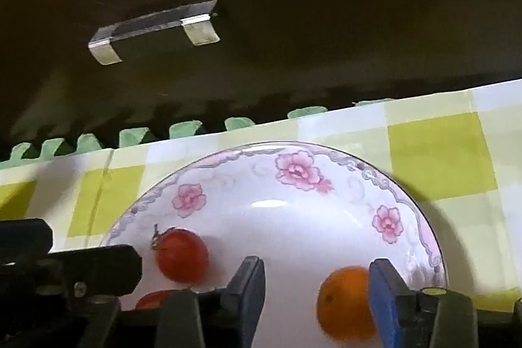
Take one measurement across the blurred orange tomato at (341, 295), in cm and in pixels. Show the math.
Physical size ≈ 3.2 cm
Edges: (338, 269), (349, 343)
Size in the image = sqrt((349 - 338)^2 + (343 - 269)^2) = 75 px
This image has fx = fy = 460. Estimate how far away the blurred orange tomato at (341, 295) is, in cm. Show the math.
Depth = focal length * physical size / size in the image = 460 * 3.2 / 75 = 19.6 cm
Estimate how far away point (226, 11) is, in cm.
25.9
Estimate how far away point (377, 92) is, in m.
0.29
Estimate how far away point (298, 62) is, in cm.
28.2
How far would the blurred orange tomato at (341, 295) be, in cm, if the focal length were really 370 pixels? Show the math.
Depth = focal length * physical size / size in the image = 370 * 3.2 / 75 = 15.8 cm
